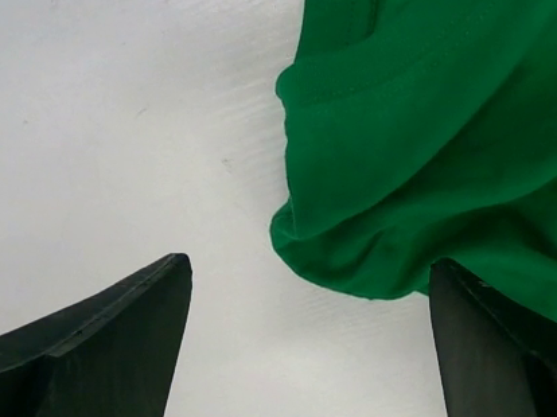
At what distance from the camera does the green t-shirt near column 521, row 90 appear? [millimeters]
=> I'd estimate 195mm.
Exercise: find the lateral displacement from the fingertips to the green t-shirt near column 521, row 90. [millimeters]
=> 78mm right, roughly.
